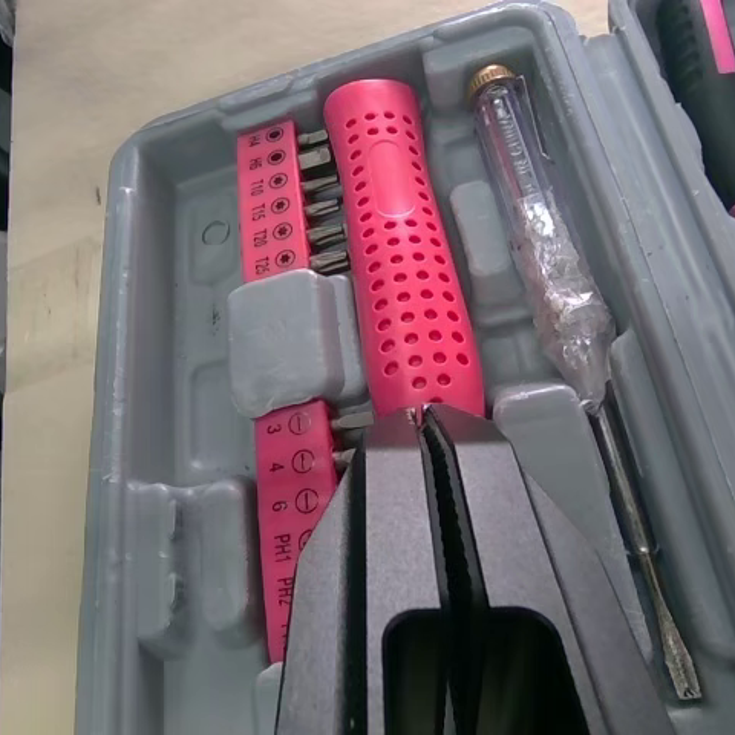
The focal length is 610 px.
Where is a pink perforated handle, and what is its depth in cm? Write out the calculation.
Location: (415, 329)
Endpoints: (351, 259), (446, 243)
Size in the image = √((446 - 351)² + (259 - 243)²) = 96 px
Real size ≈ 2.0 cm
Depth = focal length · real size / size in the image = 610 · 2.0 / 96 = 12.7 cm
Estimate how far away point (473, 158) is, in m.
0.143
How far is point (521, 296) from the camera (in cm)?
12.5
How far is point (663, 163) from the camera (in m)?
0.121
